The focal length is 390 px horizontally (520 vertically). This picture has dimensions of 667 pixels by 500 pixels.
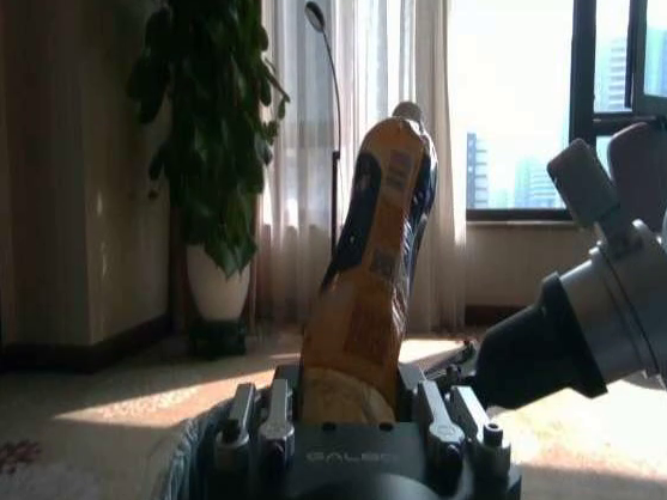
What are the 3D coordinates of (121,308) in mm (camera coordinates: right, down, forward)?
(-1029, 210, 1864)

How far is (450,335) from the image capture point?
2156mm

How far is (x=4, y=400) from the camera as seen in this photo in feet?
4.666

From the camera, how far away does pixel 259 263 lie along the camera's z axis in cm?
249.6

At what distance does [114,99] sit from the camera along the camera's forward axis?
5.928 feet

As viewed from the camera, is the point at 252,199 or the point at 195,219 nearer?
the point at 195,219

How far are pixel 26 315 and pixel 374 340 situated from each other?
6.741ft

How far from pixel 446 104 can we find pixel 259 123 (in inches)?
43.14

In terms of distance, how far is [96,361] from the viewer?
1700 mm

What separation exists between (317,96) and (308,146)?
0.241 meters

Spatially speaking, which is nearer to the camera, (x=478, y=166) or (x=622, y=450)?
(x=622, y=450)

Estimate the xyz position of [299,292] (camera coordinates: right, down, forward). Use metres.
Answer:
(-0.215, 0.201, 2.478)

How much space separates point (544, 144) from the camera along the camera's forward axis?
2435mm

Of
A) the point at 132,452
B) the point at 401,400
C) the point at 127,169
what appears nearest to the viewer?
the point at 401,400

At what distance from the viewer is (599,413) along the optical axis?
1328 millimetres

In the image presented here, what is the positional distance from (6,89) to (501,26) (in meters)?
2.620

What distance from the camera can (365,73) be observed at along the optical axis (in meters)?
2.350

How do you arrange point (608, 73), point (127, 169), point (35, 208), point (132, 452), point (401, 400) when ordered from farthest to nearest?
point (608, 73), point (127, 169), point (35, 208), point (132, 452), point (401, 400)

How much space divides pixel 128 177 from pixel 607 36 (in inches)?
110.32

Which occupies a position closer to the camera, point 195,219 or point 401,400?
point 401,400

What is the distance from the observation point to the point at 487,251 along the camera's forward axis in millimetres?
2361

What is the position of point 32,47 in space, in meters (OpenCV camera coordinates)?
(-1.298, -0.657, 1.648)

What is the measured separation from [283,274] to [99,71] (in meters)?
1.280
